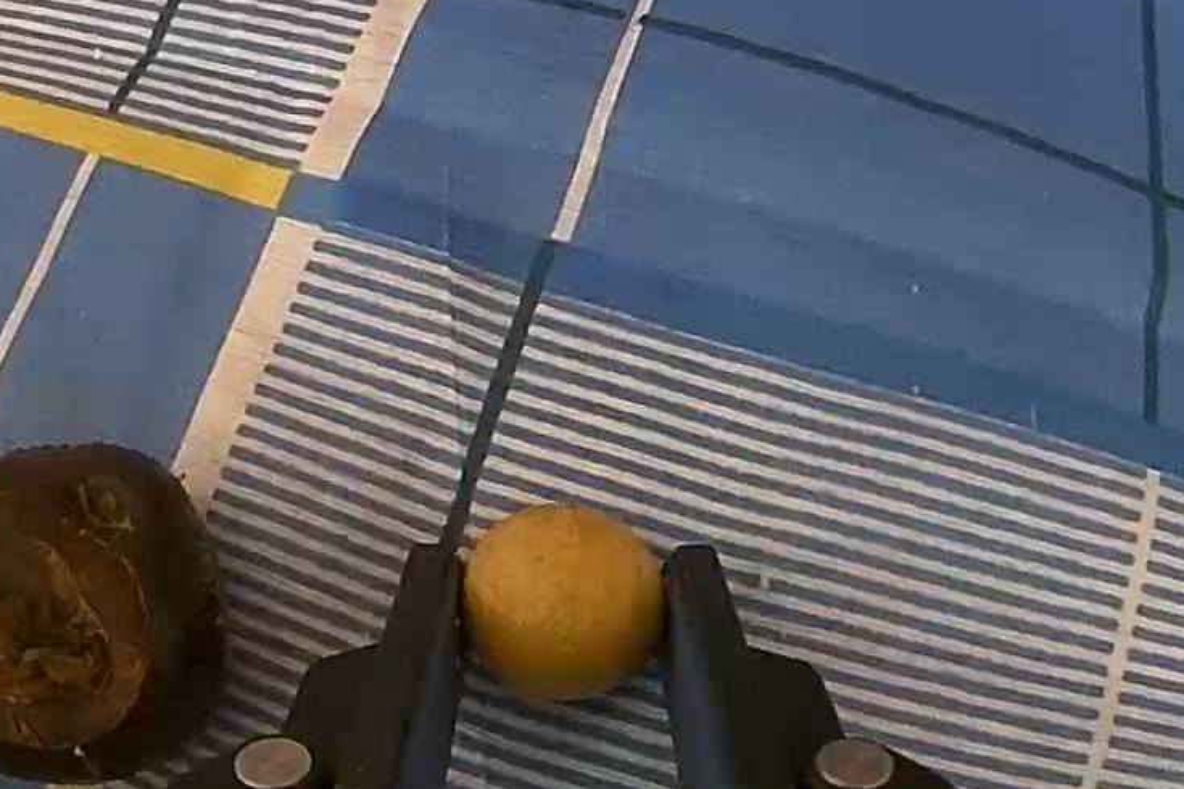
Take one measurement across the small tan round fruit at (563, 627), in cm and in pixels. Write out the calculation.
Real size ≈ 2.3 cm
Edges: (563, 506), (563, 699)
Apparent size = 699 - 506 = 193 px
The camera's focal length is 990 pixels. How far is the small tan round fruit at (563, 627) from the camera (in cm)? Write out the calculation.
Distance = focal length × real size / apparent size = 990 × 2.3 / 193 = 11.8 cm
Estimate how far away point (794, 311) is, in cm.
13.8
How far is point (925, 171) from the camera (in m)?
0.147
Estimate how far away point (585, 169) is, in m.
0.147
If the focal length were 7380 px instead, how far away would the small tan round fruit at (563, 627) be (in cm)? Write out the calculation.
Distance = focal length × real size / apparent size = 7380 × 2.3 / 193 = 87.9 cm
